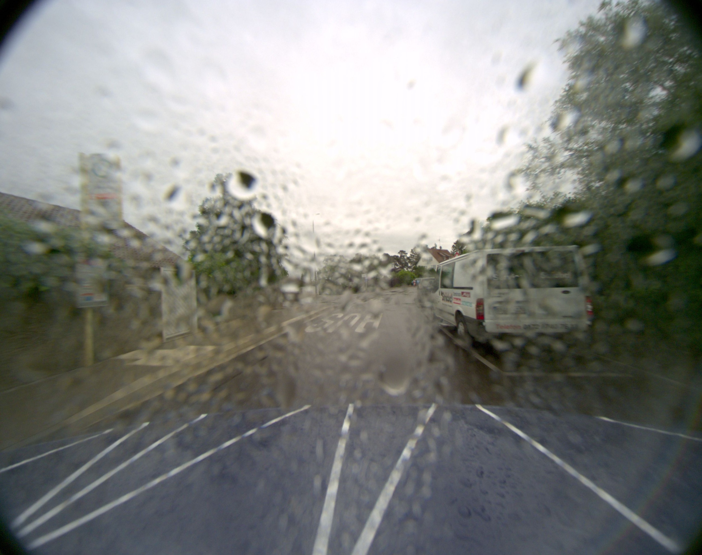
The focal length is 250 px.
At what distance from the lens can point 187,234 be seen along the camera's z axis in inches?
402

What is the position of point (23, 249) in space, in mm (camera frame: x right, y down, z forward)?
(-4576, -427, 3428)

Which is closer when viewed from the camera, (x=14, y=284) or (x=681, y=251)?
(x=14, y=284)

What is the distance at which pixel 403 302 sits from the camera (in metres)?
16.5

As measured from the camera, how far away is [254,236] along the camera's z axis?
986 cm

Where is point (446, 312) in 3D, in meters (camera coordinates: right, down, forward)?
(2.36, 0.80, 6.15)

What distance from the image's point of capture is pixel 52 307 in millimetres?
3878

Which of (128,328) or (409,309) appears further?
(409,309)

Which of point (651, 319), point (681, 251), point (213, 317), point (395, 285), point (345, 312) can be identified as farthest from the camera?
point (395, 285)

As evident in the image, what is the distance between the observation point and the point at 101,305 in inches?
174

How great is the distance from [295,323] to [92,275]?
17.3 feet

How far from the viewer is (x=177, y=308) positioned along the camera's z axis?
6622mm

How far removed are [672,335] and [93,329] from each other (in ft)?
34.4

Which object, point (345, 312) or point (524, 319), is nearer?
point (524, 319)

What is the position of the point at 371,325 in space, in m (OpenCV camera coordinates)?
(0.68, 1.60, 8.75)

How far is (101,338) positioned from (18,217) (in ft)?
41.4

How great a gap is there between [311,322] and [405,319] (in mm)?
3746

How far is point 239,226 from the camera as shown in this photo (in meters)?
9.44

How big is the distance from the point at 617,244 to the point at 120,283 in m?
10.3

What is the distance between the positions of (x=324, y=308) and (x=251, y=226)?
17.6 ft

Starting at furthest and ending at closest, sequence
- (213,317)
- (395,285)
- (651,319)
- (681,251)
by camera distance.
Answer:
(395,285)
(213,317)
(651,319)
(681,251)

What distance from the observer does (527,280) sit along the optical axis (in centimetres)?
420

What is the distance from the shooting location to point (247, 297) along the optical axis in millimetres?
10311
